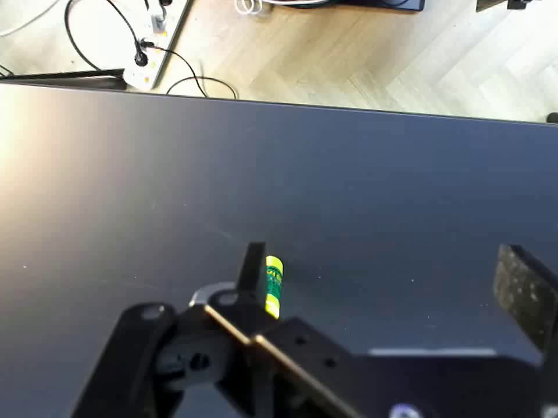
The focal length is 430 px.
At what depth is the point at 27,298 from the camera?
0.577m

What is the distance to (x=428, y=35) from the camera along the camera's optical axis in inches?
45.19

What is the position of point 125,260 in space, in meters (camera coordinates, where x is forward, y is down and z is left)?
(0.553, 0.065, 0.193)

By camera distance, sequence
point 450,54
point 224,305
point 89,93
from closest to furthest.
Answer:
point 224,305
point 89,93
point 450,54

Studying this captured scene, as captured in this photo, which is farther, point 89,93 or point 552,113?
point 552,113

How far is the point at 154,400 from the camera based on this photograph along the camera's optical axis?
0.288ft

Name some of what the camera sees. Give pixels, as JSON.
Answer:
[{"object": "glue stick", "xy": [274, 283]}]

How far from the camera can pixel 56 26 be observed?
136.0 centimetres

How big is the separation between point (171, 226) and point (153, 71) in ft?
2.849

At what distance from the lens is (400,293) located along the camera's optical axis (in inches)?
21.72

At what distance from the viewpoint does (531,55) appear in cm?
115.2

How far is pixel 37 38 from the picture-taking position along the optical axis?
1.377 m

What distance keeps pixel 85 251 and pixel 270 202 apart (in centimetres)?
24.3

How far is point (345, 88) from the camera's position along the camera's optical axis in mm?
1201

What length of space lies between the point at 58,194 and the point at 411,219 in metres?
0.429

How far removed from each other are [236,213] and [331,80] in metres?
0.791

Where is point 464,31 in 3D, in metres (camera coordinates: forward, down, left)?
(1.141, -0.488, -0.508)

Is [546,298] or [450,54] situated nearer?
[546,298]
